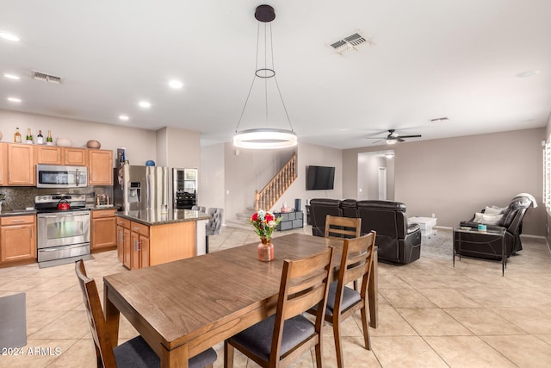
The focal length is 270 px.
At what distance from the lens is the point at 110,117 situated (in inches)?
212

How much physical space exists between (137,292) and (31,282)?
3535 mm

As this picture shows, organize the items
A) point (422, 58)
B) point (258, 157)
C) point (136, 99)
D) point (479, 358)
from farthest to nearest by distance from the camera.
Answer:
point (258, 157), point (136, 99), point (422, 58), point (479, 358)

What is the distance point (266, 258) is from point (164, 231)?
1.98 meters

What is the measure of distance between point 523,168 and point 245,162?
25.5 feet

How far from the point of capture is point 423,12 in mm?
2158

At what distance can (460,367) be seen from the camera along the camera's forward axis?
2012mm

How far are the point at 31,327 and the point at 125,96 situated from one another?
3.14 metres

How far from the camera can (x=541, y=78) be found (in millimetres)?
3523

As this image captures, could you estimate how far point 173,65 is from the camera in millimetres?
3121

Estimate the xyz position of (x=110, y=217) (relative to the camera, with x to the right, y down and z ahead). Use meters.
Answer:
(-3.33, 0.68, 5.40)

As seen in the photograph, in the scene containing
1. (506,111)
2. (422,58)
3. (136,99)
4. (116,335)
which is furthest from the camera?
(506,111)

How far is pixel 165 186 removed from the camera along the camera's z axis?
6.03m

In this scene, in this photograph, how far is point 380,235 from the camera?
14.6 feet

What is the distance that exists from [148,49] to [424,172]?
8502 mm

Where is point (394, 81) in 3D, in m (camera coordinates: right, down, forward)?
(1.61, -1.39, 3.62)

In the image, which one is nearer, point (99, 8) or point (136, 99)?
point (99, 8)

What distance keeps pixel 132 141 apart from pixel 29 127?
70.4 inches

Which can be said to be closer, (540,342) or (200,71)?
(540,342)

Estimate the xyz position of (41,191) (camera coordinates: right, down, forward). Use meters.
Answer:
(-4.52, 0.15, 5.17)

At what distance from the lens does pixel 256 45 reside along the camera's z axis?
2.66 metres

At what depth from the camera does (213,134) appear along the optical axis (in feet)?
23.3

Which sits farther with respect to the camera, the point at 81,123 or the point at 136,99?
the point at 81,123
